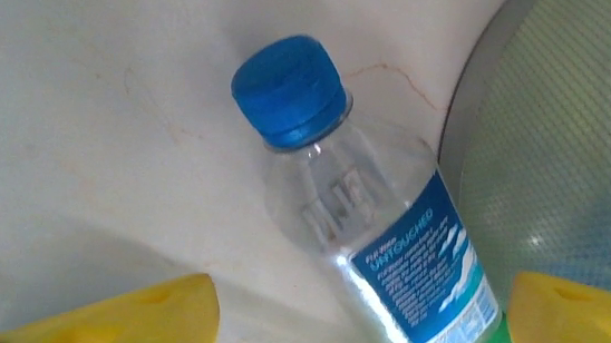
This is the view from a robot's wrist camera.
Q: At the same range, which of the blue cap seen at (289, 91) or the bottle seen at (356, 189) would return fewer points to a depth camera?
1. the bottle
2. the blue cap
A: 2
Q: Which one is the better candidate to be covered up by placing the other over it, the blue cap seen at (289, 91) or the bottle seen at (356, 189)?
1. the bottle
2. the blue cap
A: 2
